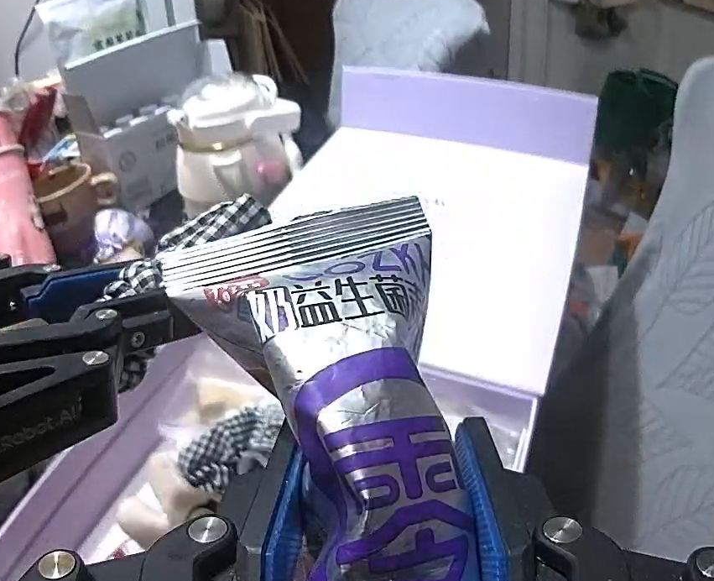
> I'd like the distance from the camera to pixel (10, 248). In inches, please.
Around 15.8in.
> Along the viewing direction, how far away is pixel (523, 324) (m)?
0.282m, roughly.
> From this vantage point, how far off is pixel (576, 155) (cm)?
Maybe 38.0cm.
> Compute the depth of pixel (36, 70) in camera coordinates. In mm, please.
Roughly 807mm from the viewpoint.
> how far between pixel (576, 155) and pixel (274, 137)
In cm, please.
Roughly 24.9cm in a straight line.
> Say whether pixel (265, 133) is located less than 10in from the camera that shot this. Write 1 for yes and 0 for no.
0
